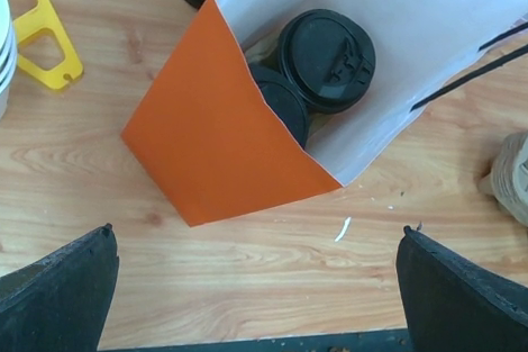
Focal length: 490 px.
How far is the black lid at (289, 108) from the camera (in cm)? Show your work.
Real size ≈ 6.4 cm
Edges: (258, 66), (308, 132)
Apparent size = √((308 − 258)² + (132 − 66)²) = 83 px
Depth = focal length × real size ÷ apparent size = 490 × 6.4 ÷ 83 = 37.8 cm
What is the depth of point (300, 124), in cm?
38.3
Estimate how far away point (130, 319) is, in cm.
43.6
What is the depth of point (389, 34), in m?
0.410
